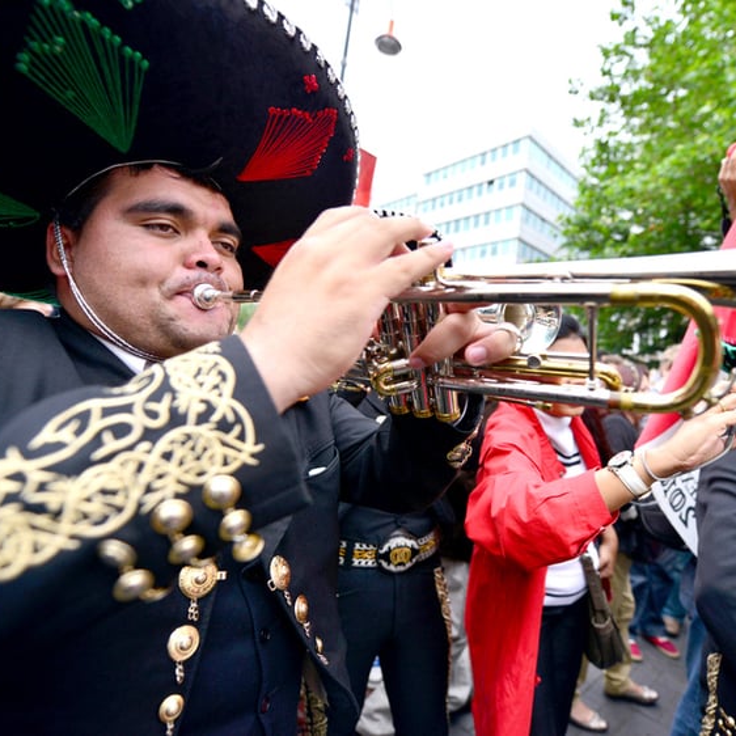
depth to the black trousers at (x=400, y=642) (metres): 1.27
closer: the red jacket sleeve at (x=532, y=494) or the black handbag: red jacket sleeve
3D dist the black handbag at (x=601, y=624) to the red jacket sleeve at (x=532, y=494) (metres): 0.51
